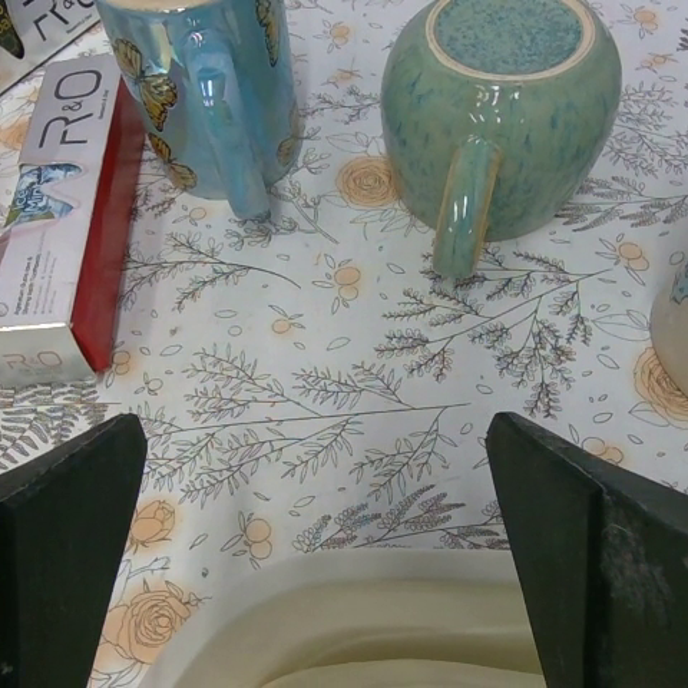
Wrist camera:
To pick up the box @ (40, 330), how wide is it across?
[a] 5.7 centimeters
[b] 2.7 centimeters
[a] 5.7 centimeters

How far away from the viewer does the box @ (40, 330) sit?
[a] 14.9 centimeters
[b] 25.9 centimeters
[b] 25.9 centimeters

